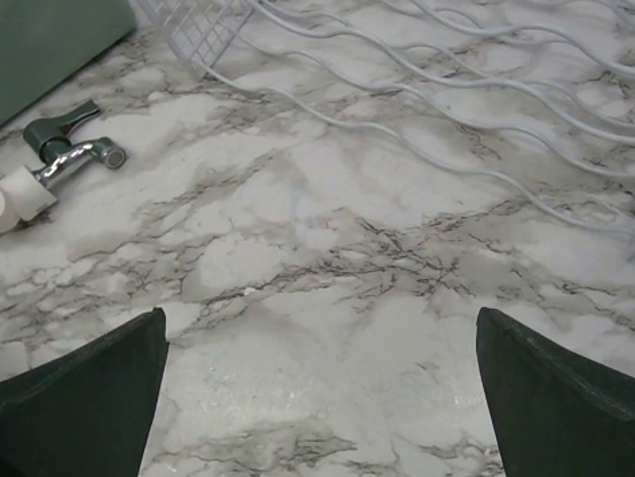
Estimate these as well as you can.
Operator: Estimate the camera's range to the spot at [543, 27]. Use cm. Round it.
Robot: 40 cm
Operator: Hey, which is nearer the camera, the spot at [448, 435] or the spot at [135, 376]?
Robot: The spot at [135, 376]
Operator: Is the spot at [460, 28] more in the foreground than the spot at [411, 395]?
Robot: No
Operator: depth from camera for the spot at [330, 248]
Use cm. Round it.
Robot: 38 cm
Operator: the depth at the spot at [51, 89]? Use cm. Round it.
Robot: 51 cm
